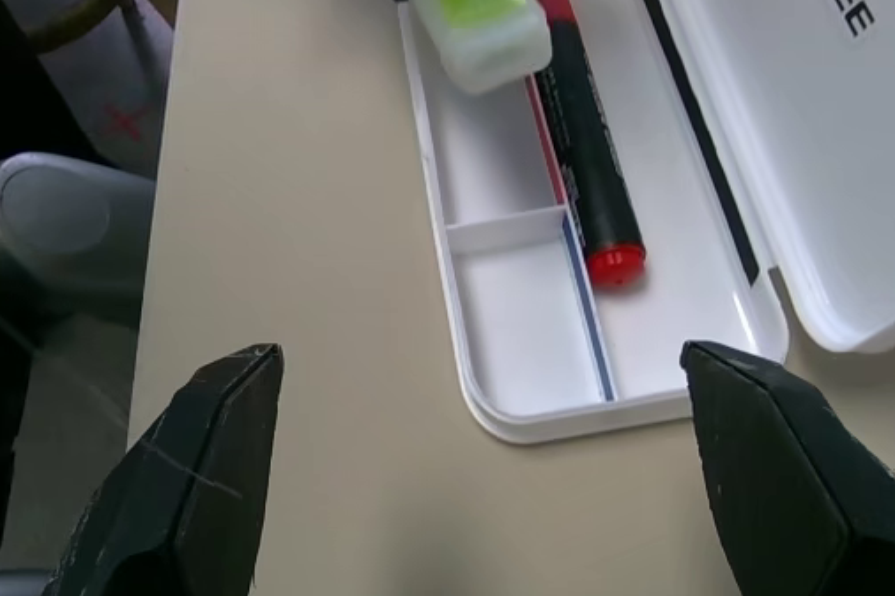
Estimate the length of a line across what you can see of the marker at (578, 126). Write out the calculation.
Physical size ≈ 1.7 cm
Endpoints: (550, 135), (605, 119)
Size in the image = sqrt((605 - 550)^2 + (135 - 119)^2) = 57 px
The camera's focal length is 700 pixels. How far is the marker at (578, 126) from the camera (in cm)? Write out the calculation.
Distance = focal length * physical size / size in the image = 700 * 1.7 / 57 = 20.9 cm
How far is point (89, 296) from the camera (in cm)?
40.2
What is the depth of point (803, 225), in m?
0.184
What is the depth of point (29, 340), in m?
0.396
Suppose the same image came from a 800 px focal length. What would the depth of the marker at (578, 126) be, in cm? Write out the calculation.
Distance = focal length * physical size / size in the image = 800 * 1.7 / 57 = 23.9 cm
